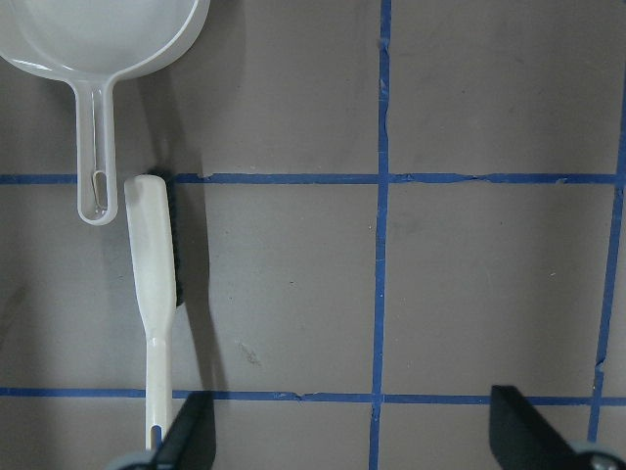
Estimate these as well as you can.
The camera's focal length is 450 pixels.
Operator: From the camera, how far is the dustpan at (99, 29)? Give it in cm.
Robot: 45.3
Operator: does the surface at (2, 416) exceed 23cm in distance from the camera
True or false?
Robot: True.
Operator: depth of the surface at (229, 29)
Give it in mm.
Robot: 449
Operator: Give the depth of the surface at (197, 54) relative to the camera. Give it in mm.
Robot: 454
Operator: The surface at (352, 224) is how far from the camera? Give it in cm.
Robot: 47.5
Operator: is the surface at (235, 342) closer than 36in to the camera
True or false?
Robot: True.
